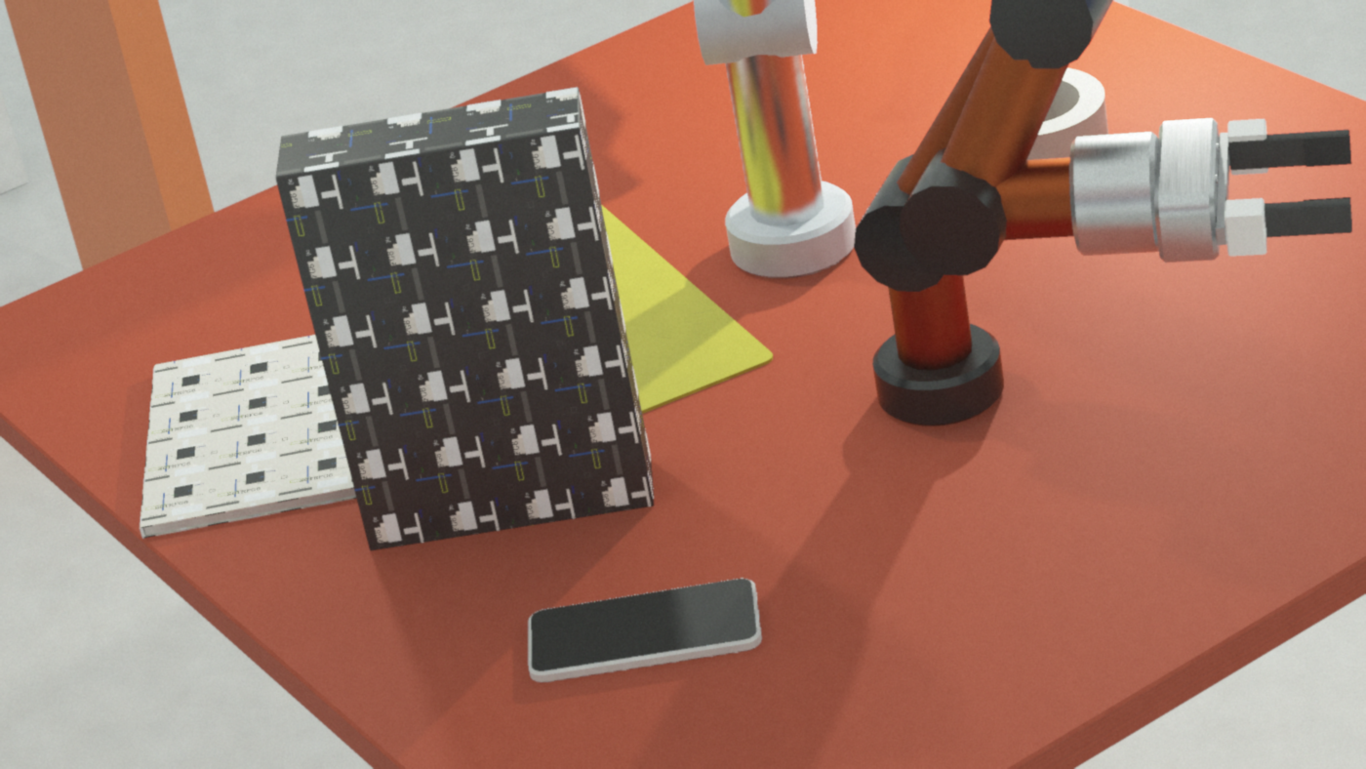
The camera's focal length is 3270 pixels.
> Judge whether the phone at (643,629) lies more than 5 meters away from the camera.
A. No
B. Yes
A.
> What distance is the box at (467,318) from the camera at?
A. 1.0 meters
B. 2.1 meters
B.
> Tell me how far it is between the book at (241,438) and the phone at (643,629).
A. 0.7 meters
B. 0.2 meters
C. 0.1 meters
D. 0.4 meters
D.
> How far back from the lens is point (758,617)?
A. 2.0 meters
B. 4.1 meters
C. 17.3 meters
D. 8.4 meters
A.
> Distance of the book at (241,438) from the lens?
A. 4.6 meters
B. 2.3 meters
B.
> Checking: how far is point (717,609) from my camera right now?
A. 6.1 meters
B. 2.9 meters
C. 4.2 meters
D. 2.0 meters
D.
